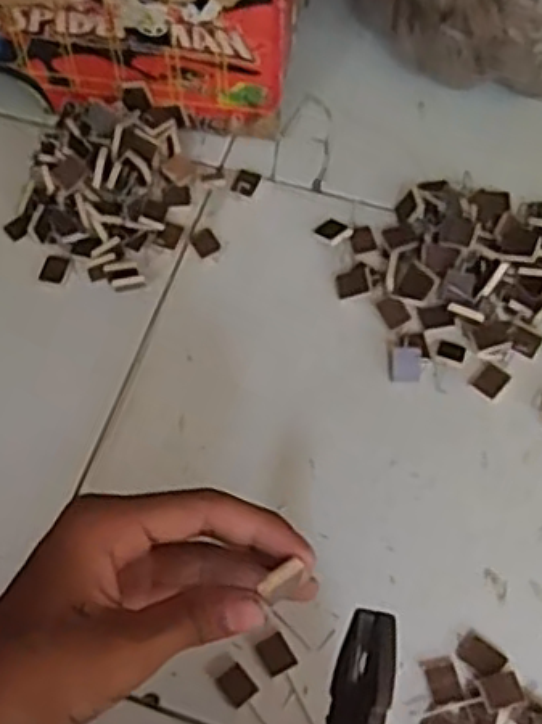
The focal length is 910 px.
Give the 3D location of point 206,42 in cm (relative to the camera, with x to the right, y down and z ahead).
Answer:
(-4.7, -22.2, 65.8)

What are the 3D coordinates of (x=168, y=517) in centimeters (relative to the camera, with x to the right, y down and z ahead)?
(-3.9, 6.0, 34.1)

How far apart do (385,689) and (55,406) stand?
13.47 inches

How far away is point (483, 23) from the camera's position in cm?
65.6

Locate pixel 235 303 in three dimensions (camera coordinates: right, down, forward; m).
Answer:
(-0.026, -0.040, 0.659)

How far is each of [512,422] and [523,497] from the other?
0.05 meters

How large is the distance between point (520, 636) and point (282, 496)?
17.0 centimetres

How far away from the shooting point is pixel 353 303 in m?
0.66

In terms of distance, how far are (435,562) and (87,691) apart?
316 millimetres

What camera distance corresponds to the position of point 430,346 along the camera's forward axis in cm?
63.8

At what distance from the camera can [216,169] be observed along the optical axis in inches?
28.18

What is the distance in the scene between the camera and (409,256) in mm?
663

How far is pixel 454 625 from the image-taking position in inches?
21.86

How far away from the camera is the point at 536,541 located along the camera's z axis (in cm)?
58.3

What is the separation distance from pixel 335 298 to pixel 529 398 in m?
0.15

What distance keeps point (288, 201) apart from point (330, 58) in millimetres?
156

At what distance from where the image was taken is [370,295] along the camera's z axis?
0.66 metres

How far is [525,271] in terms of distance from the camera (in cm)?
65.3
